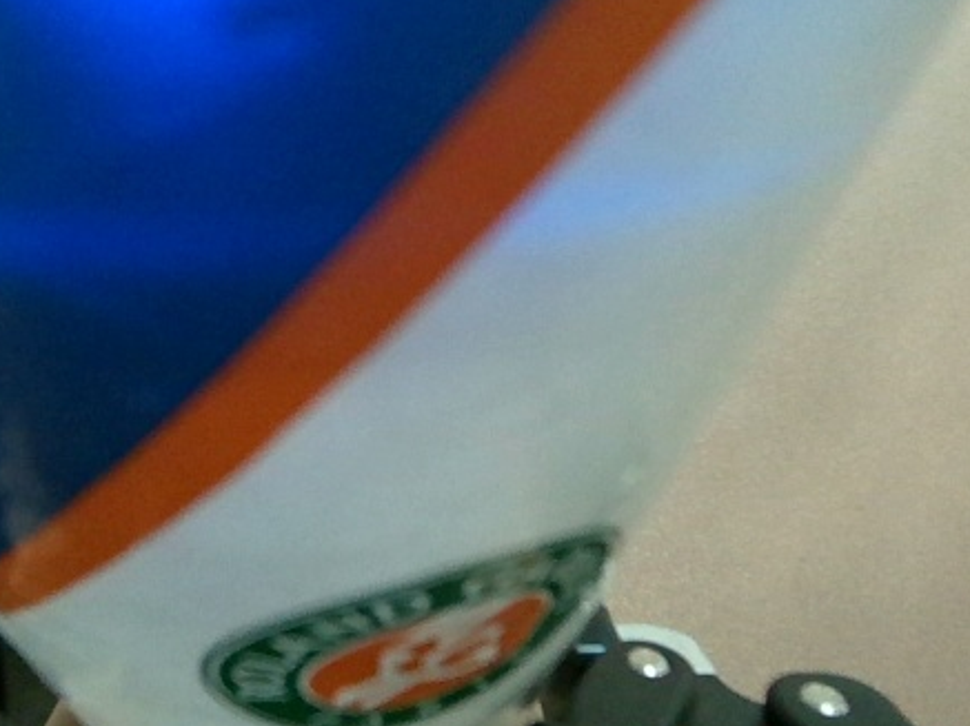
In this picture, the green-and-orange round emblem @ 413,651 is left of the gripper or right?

right

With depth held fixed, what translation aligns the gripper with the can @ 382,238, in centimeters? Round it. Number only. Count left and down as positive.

-1, -7

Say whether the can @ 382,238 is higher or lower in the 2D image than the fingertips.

higher

